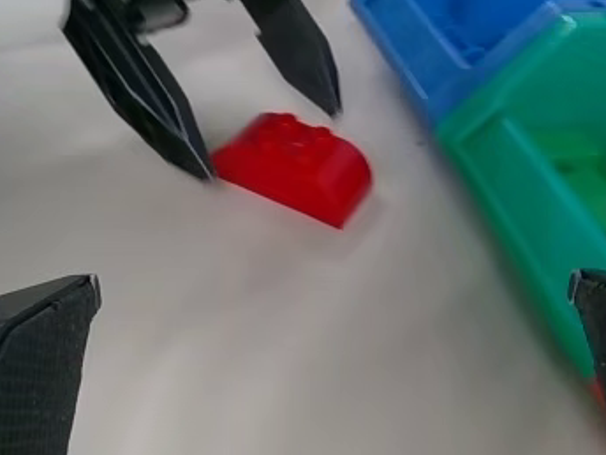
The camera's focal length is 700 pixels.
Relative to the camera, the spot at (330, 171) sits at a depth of 26.3 cm.
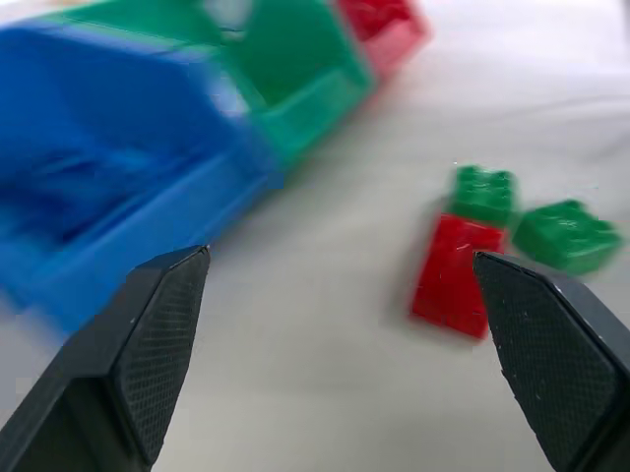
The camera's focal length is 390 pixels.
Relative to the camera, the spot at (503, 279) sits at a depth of 8.8 cm.
